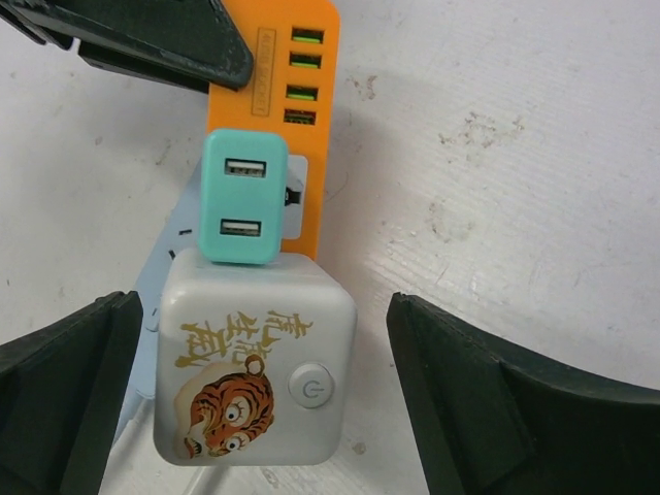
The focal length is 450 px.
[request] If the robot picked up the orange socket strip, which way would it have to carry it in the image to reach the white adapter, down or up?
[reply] down
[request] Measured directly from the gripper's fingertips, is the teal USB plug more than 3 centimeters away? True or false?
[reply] true
